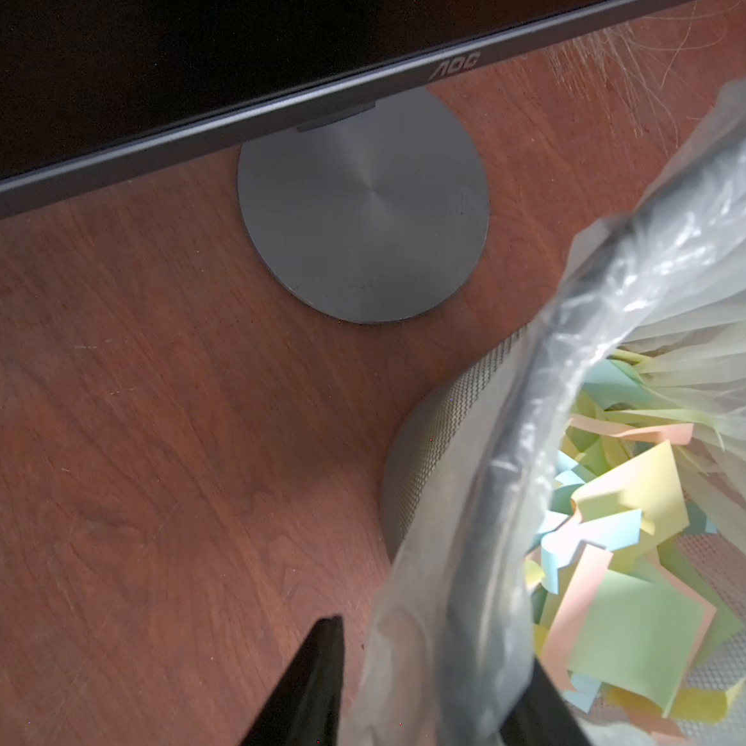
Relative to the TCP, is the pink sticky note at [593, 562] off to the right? Yes
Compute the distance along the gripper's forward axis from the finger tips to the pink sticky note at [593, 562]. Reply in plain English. 86 millimeters.
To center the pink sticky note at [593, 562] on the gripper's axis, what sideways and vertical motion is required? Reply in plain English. It's 85 millimeters to the right and 81 millimeters down in the gripper's frame.
